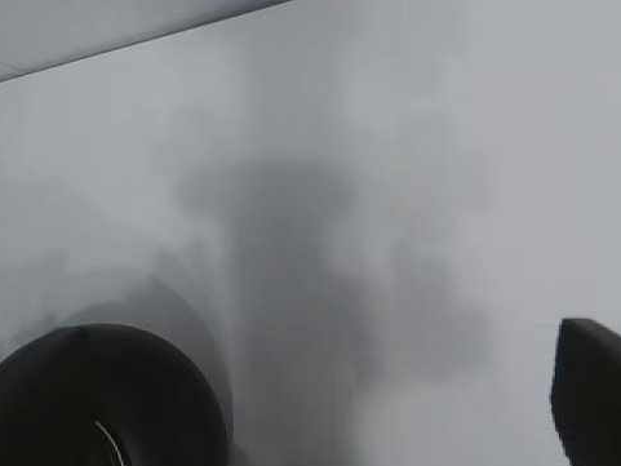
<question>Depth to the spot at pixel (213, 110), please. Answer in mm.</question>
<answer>Around 446mm.</answer>
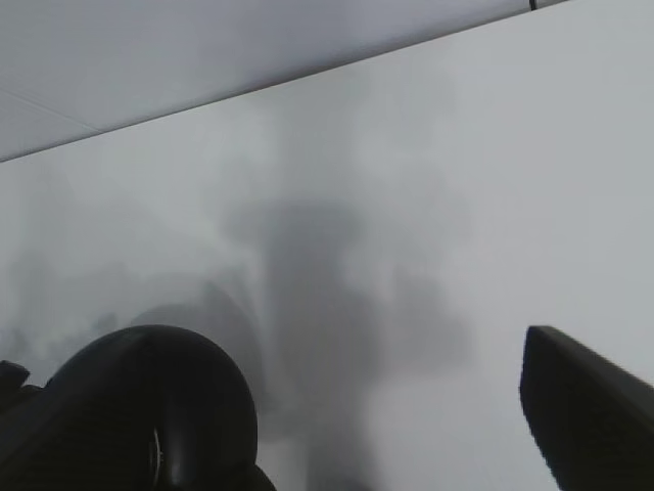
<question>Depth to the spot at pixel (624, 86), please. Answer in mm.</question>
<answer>Around 330mm.</answer>
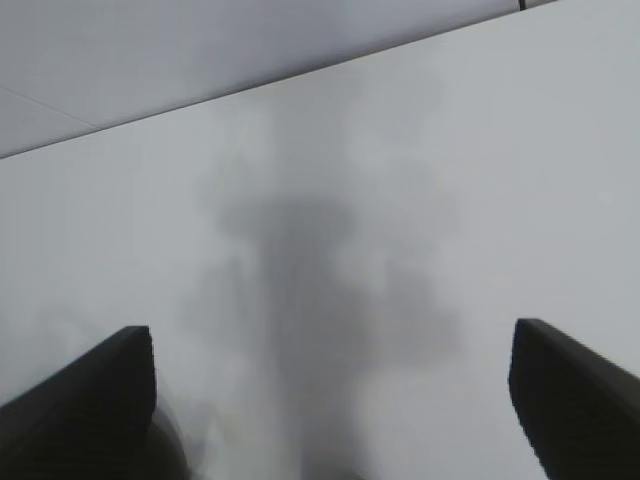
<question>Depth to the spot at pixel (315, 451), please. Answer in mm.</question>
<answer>Around 363mm.</answer>
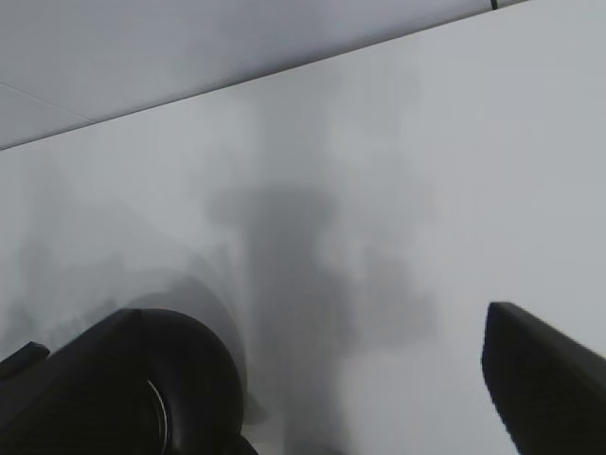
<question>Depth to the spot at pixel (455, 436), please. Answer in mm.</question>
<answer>Around 314mm.</answer>
